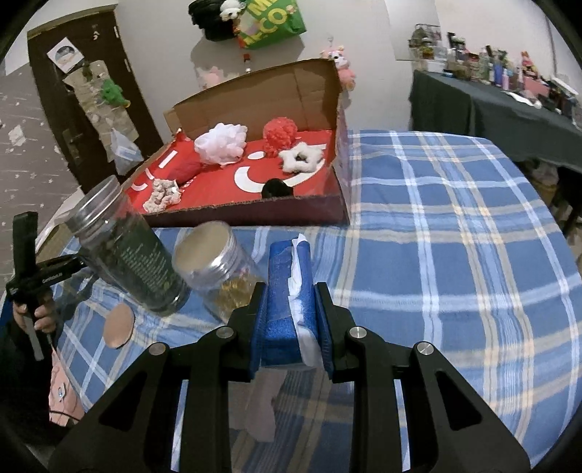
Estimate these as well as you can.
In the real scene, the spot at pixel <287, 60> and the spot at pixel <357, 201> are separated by 46.9 inches, point to point.
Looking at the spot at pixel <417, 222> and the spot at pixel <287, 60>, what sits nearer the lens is the spot at pixel <417, 222>.
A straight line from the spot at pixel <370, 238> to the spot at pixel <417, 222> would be 2.0 inches long.
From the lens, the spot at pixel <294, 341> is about 3.5 inches away.
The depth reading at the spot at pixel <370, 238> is 7.4 inches.
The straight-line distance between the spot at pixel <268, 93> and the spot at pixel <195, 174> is 7.9 inches.
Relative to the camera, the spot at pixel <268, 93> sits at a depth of 14.0 inches.
